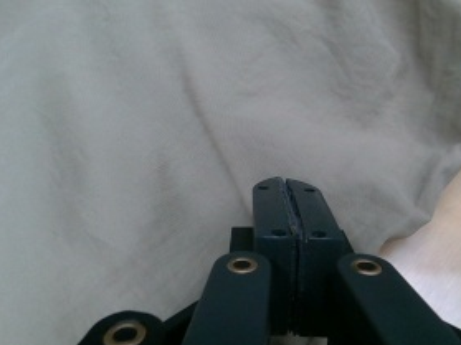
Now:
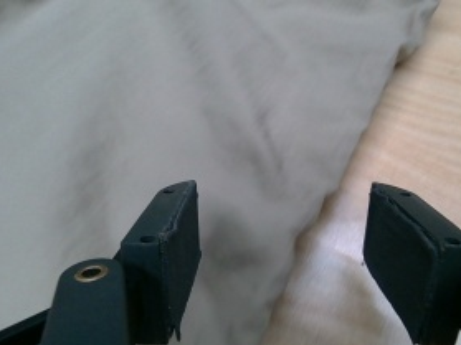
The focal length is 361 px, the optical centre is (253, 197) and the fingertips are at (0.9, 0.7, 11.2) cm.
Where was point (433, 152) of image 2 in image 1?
out of view
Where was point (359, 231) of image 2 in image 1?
[453, 285]
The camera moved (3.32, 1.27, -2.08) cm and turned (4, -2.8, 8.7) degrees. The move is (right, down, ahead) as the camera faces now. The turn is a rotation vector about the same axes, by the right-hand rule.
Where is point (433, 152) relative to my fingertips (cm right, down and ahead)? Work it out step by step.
In image 1: out of view, so can't triangulate
Depth by eye ~ 13.8 cm
Right of the camera = (x - centre x) * depth / focal length = (433 - 253) * 13.8 / 361 = 6.9 cm
Down from the camera = (y - centre y) * depth / focal length = (152 - 197) * 13.8 / 361 = -1.7 cm
From the fingertips = (right, down, depth) - fingertips = (6.9, -1.7, 13.8) - (0.9, 0.7, 11.2) = (6.0, -2.4, 2.6) cm
Between the fingers? no
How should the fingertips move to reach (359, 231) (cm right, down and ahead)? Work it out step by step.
In image 1: (453, 285)
Lens distortion: small
Without the rotation = (453, 285) rotated by (-4, 2.8, -8.7) degrees = (494, 281)
Disparity in x = 494 - 359 = 135 px
Pixels from centre = 494 - 253 = 241 px
Depth = (focal length * move right - pixels from centre * move ahead) / disparity = (361 * 3.32 - 241 * (-2.08)) / 135 = (1198.52 - (-501.28)) / 135 = 1699.8 / 135 = 12.6 cm
Right of the camera = (x - centre x) * depth / focal length = (359 - 253) * 12.6 / 361 = 3.7 cm
Down from the camera = (y - centre y) * depth / focal length = (231 - 197) * 12.6 / 361 = 1.2 cm
From the fingertips = (right, down, depth) - fingertips = (3.7, 1.2, 12.6) - (0.9, 0.7, 11.2) = (2.8, 0.5, 1.4) cm
Between the fingers? maybe
